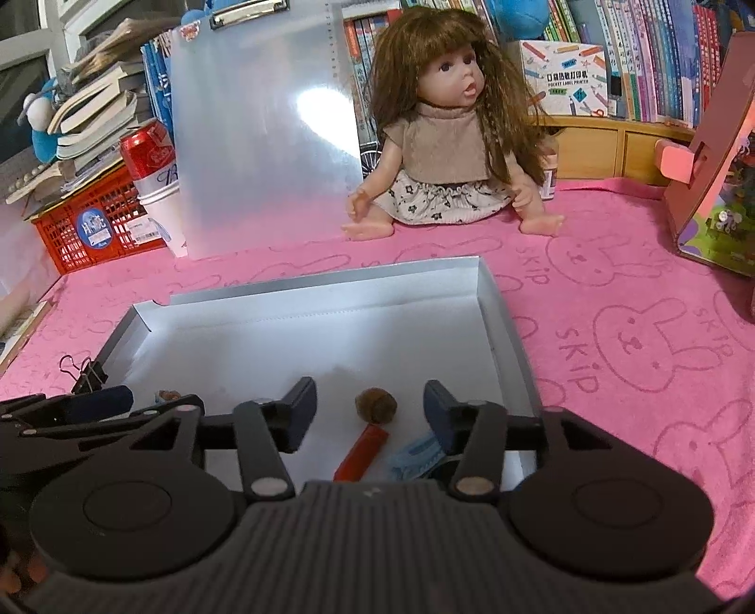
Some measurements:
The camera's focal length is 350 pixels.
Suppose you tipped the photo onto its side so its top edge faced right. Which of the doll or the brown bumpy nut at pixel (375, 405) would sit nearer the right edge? the doll
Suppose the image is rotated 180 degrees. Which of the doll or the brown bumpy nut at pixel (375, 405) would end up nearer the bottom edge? the doll
